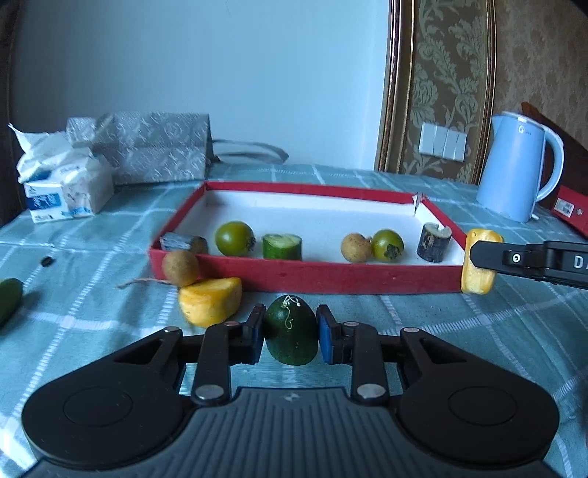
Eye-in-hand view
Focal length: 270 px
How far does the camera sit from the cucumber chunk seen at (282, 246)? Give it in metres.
Around 0.211 metres.
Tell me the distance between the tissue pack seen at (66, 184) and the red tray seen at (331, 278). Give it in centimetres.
Around 36.2 centimetres.
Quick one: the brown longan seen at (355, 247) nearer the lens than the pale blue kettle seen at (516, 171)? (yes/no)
Yes.
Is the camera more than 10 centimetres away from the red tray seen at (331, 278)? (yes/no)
Yes.
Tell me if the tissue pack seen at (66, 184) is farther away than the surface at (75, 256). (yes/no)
Yes.
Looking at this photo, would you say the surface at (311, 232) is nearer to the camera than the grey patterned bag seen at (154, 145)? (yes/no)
Yes.
